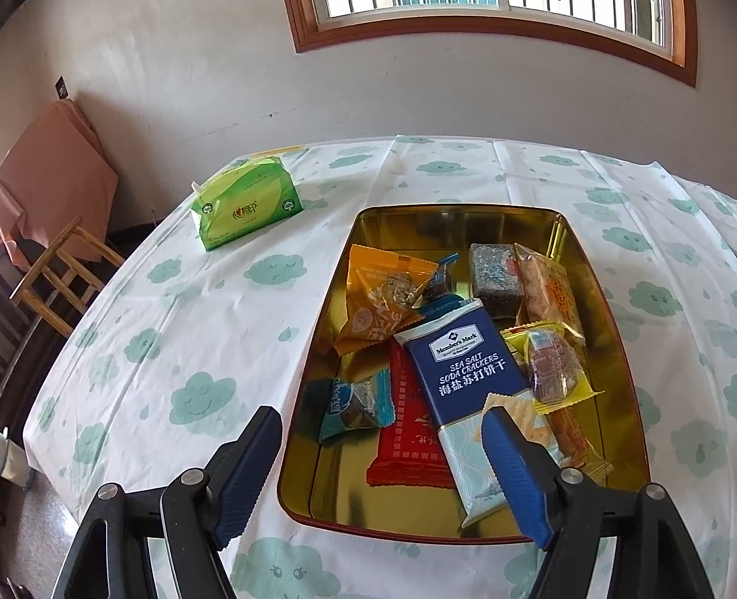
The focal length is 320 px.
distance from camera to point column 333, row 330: 20.7 cm
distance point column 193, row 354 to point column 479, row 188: 36.5 cm
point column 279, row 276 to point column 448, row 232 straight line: 16.4 cm
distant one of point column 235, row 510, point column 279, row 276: Point column 279, row 276
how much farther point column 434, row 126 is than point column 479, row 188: 70.3 cm
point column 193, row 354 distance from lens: 25.7 cm
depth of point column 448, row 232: 27.4 cm
